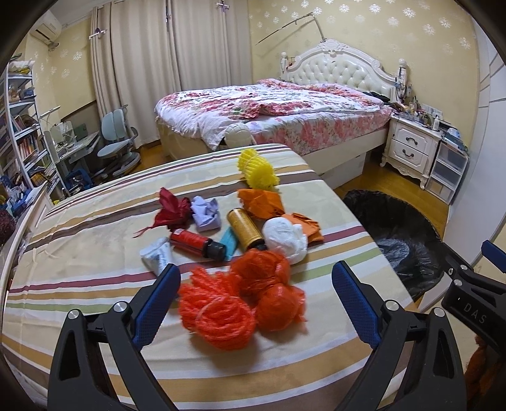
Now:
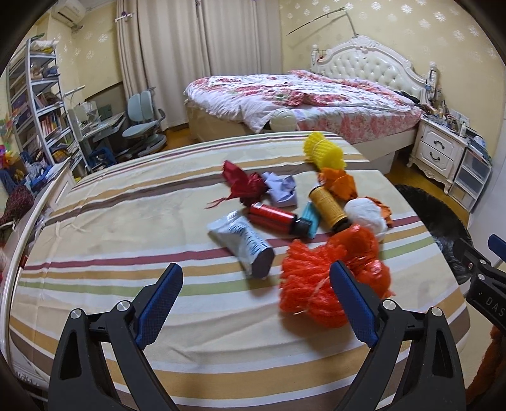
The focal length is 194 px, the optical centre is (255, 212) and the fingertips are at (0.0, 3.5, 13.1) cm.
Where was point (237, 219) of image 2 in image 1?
[162, 245]
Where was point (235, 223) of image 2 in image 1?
[158, 249]
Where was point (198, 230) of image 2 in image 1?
[134, 256]
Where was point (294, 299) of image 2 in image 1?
[185, 321]
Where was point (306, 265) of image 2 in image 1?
[195, 291]
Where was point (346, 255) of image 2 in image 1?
[242, 281]
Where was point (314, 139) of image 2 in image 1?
[245, 157]
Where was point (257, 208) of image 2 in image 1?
[177, 234]
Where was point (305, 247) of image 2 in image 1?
[203, 273]
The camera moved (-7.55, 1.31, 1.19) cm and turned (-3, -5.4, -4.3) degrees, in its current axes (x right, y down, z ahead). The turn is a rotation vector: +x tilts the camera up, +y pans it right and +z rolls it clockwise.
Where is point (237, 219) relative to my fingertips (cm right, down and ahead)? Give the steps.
Match in image 1: (162, 245)
Lens distortion: too large to triangulate
Depth: about 21.3 cm
Right of the camera = (x - centre x) * depth / focal length = (237 - 255) * 21.3 / 194 = -2.0 cm
Down from the camera = (y - centre y) * depth / focal length = (219 - 212) * 21.3 / 194 = 0.8 cm
From the fingertips = (right, down, depth) - fingertips = (-2.0, 0.8, 21.3) - (0.0, 3.5, 13.1) = (-2.0, -2.7, 8.2) cm
Would the fingertips close on that exact spot? no
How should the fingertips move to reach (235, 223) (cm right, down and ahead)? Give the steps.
Match in image 1: (158, 249)
Lens distortion: too large to triangulate
Depth: about 20.4 cm
Right of the camera = (x - centre x) * depth / focal length = (235 - 255) * 20.4 / 194 = -2.1 cm
Down from the camera = (y - centre y) * depth / focal length = (223 - 212) * 20.4 / 194 = 1.2 cm
From the fingertips = (right, down, depth) - fingertips = (-2.1, 1.2, 20.4) - (0.0, 3.5, 13.1) = (-2.1, -2.3, 7.3) cm
Would the fingertips close on that exact spot? no
